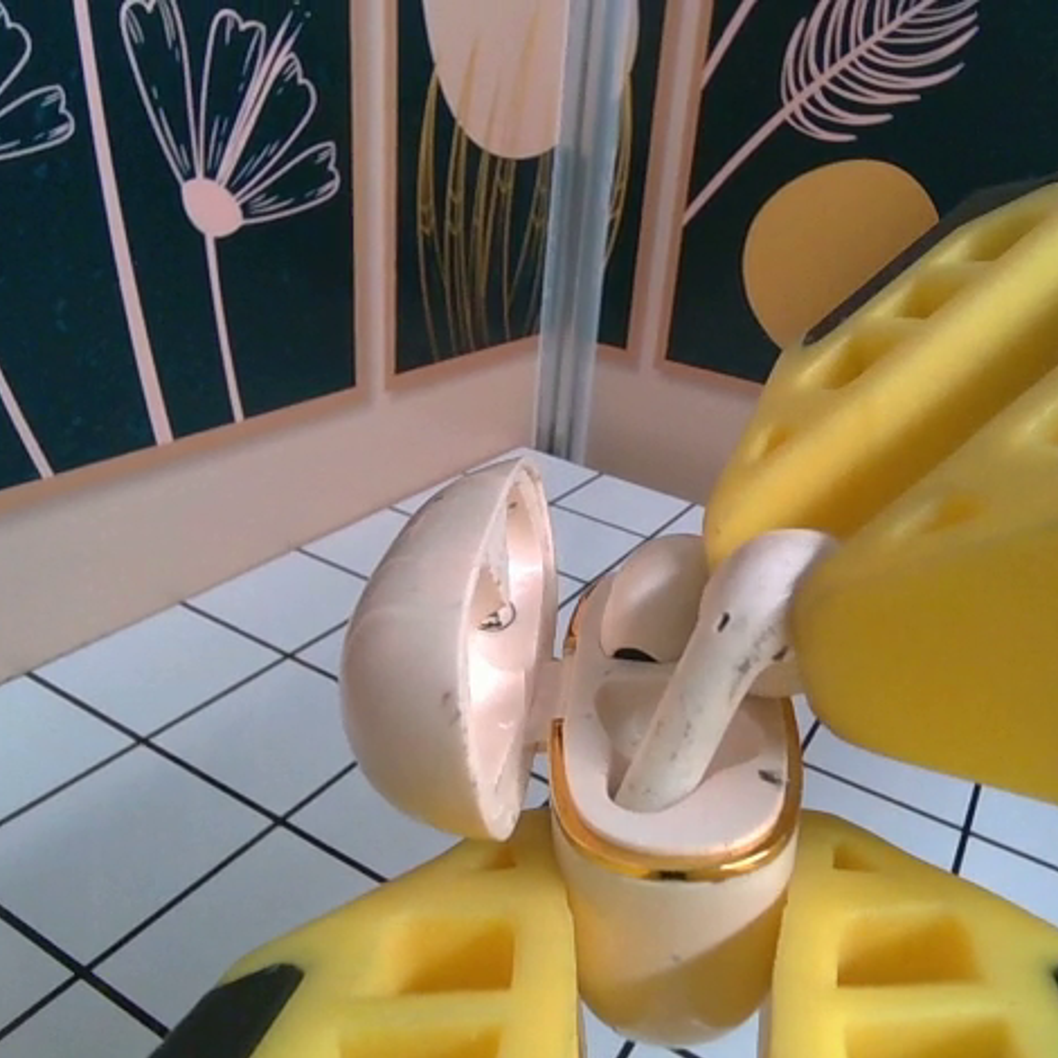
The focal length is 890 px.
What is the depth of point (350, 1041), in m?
0.062
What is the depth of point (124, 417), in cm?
51.2
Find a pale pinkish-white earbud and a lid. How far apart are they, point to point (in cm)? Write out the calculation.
Pale pinkish-white earbud: at (743, 624), depth ≈ 7.4 cm
Lid: at (453, 624), depth ≈ 7.7 cm
Gap across the image ≈ 2.5 cm
Depth gap = 7.7 - 7.4 = 0.3 cm
Straight-line distance = √(gap across the image² + depth gap²) = √(2.5² + 0.3²) = 2.5 cm
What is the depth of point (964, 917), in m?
0.074
